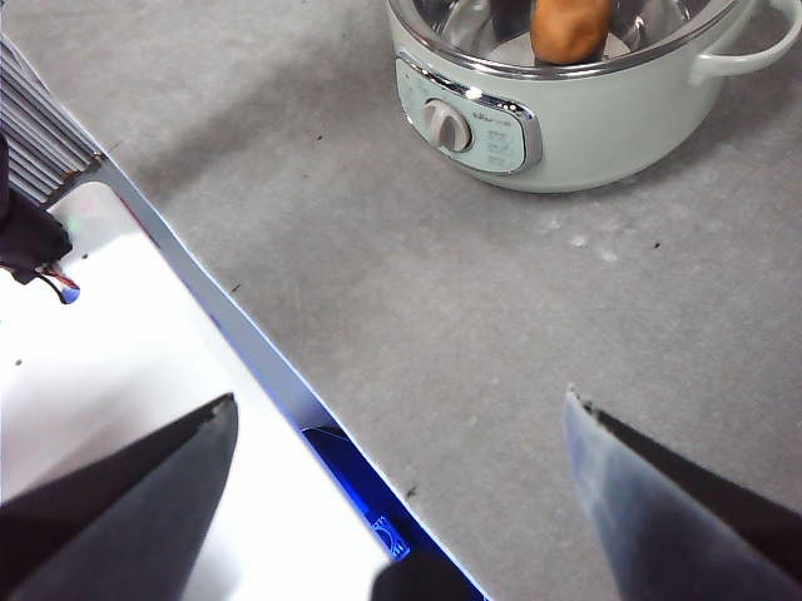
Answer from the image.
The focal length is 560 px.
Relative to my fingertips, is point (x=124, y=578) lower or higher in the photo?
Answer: lower
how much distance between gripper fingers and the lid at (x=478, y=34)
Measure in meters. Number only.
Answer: 0.43
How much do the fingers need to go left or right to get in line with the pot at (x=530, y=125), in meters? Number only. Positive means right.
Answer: 0.07
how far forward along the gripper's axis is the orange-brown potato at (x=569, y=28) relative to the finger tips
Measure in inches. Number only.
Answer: 13
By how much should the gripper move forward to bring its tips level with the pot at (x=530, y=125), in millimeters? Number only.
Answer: 264
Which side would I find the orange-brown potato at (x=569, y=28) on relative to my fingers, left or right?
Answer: right
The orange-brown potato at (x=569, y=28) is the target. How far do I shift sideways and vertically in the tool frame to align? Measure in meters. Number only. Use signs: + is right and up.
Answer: 0.11, 0.10
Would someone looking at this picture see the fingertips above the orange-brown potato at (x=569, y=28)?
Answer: no
